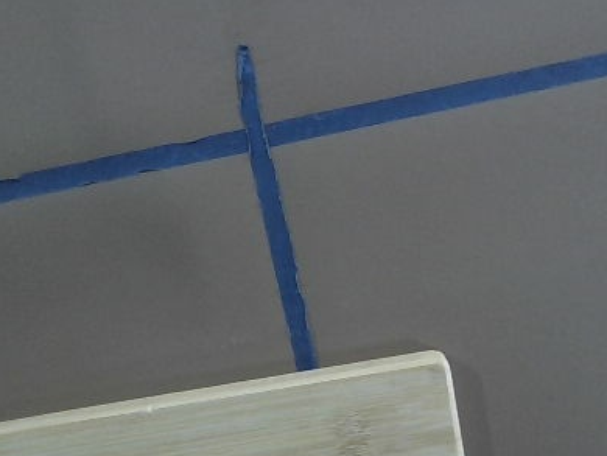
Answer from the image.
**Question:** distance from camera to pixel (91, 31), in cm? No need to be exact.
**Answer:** That's 31 cm.

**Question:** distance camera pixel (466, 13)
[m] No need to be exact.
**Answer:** Somewhere near 0.30 m.

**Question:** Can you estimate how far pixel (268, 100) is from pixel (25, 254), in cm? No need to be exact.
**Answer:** Somewhere around 12 cm.

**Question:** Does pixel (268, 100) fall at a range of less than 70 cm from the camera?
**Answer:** yes

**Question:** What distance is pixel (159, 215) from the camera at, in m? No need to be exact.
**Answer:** Its depth is about 0.31 m.

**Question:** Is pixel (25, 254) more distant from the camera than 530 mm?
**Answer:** no

